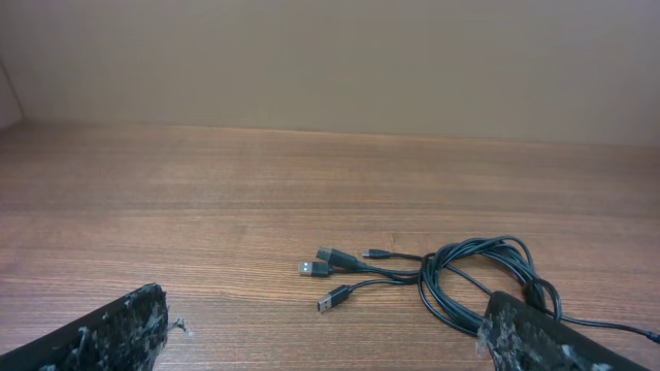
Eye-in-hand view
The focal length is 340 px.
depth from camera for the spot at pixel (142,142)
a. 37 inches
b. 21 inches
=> b
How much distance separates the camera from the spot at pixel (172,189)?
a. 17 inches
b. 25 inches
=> a
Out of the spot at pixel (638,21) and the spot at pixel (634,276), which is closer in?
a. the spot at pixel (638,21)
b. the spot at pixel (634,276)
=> b
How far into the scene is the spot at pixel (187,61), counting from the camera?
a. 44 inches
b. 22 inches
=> b
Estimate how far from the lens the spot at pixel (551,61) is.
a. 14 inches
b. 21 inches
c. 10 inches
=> b
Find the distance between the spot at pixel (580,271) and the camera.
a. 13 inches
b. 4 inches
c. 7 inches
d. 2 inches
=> a
